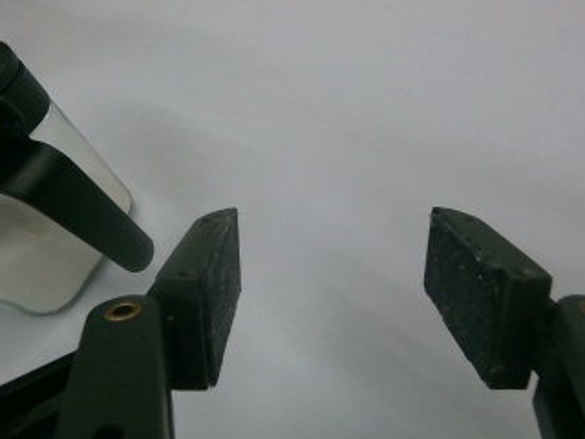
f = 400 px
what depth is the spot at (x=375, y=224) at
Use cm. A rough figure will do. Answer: about 17 centimeters
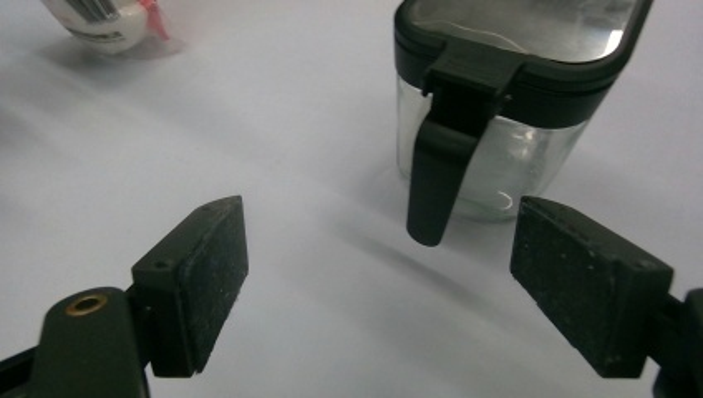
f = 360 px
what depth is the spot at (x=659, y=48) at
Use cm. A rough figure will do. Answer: about 22 centimeters
